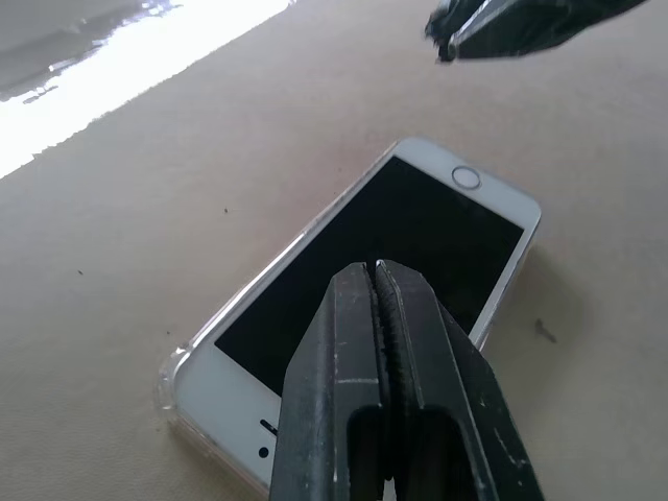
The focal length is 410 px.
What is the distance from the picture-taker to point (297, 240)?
12.7 cm

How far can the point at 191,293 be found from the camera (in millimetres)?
115

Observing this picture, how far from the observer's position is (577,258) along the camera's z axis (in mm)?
150

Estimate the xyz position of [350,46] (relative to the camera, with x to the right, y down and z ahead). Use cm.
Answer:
(0.8, -10.5, 21.0)

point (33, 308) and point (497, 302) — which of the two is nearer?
point (33, 308)

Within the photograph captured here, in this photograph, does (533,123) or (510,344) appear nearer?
(510,344)

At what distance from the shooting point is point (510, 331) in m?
0.126

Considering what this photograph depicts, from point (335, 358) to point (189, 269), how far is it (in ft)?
0.233

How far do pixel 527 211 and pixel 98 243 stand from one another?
0.141 meters

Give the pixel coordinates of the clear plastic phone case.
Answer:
(172,385)

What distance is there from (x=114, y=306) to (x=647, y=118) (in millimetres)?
264

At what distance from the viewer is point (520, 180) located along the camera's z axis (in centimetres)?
17.1

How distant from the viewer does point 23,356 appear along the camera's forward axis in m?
0.097

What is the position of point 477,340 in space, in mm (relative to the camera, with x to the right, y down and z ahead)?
(40, 26, 116)

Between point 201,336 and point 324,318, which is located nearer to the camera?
point 324,318

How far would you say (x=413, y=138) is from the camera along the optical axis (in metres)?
0.159

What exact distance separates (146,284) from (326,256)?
5.1cm

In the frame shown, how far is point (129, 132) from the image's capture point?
147 mm
